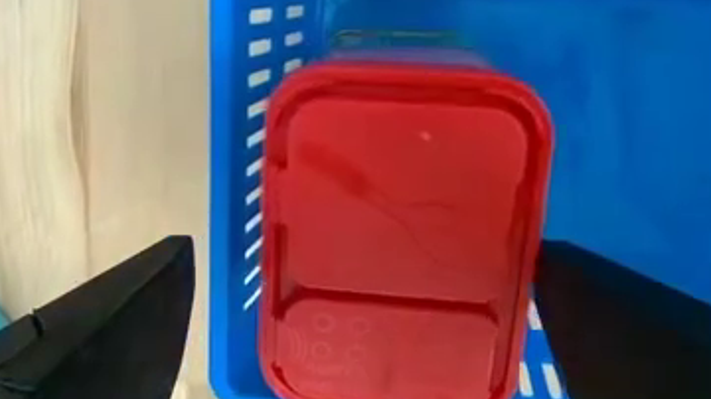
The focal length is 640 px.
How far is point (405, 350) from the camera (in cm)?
11.3
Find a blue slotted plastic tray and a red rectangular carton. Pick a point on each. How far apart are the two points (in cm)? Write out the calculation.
Blue slotted plastic tray: at (696, 91), depth ≈ 17.3 cm
Red rectangular carton: at (403, 243), depth ≈ 10.7 cm
Difference in the image plane ≈ 9.6 cm
Depth difference = 17.3 - 10.7 = 6.6 cm
Straight-line distance = √(difference in the image plane² + depth difference²) = √(9.6² + 6.6²) = 11.6 cm
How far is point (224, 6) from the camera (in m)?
0.126
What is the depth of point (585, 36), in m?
0.173
